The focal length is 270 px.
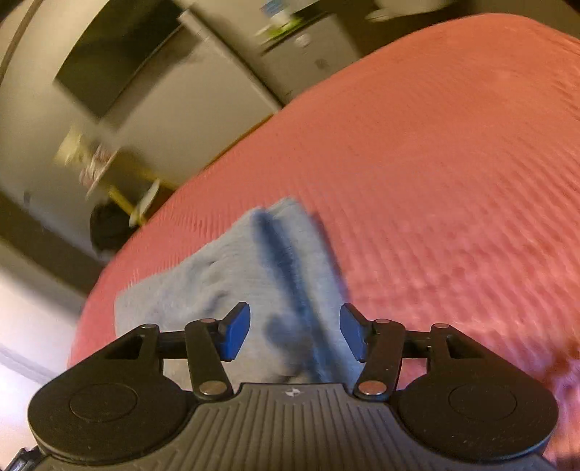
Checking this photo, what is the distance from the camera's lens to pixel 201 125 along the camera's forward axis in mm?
1711

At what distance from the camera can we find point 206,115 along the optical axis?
1.667 m

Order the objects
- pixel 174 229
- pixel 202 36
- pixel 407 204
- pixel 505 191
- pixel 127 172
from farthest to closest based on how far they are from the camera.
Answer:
pixel 127 172, pixel 202 36, pixel 174 229, pixel 407 204, pixel 505 191

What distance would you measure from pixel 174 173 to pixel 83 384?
219.3 centimetres

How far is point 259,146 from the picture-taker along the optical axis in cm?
50.6

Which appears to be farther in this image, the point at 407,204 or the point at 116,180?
the point at 116,180

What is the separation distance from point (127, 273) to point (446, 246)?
2.379 feet

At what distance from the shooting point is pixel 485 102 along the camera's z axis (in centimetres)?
22.9

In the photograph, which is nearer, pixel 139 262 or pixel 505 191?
pixel 505 191

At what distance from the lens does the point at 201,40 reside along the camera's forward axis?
125.9 centimetres

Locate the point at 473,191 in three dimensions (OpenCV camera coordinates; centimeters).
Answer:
(16.3, -5.1, 20.3)

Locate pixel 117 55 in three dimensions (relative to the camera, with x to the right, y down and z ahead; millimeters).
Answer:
(-1127, -1217, 1090)

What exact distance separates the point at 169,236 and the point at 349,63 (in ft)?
3.996

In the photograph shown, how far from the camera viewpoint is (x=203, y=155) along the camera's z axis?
1.886 metres

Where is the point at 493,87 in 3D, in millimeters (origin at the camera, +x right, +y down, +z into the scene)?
(250, -202, 225)

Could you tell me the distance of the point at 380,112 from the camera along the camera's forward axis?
338mm

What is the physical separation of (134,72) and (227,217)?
5.290 feet

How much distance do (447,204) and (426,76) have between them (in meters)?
0.249

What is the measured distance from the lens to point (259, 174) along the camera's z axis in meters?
0.445

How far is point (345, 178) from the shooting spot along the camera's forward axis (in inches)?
12.34

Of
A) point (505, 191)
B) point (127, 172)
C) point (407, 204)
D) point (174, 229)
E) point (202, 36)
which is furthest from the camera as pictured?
point (127, 172)

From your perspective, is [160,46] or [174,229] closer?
[174,229]

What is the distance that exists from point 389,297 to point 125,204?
1863 mm
